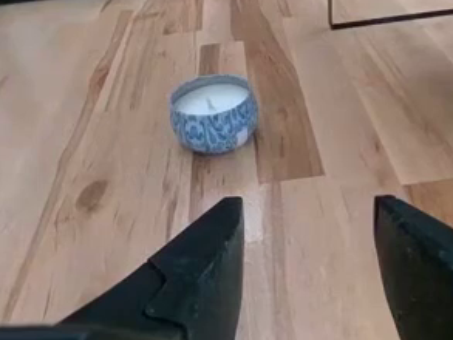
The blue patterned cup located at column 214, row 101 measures 2.3 inches across.
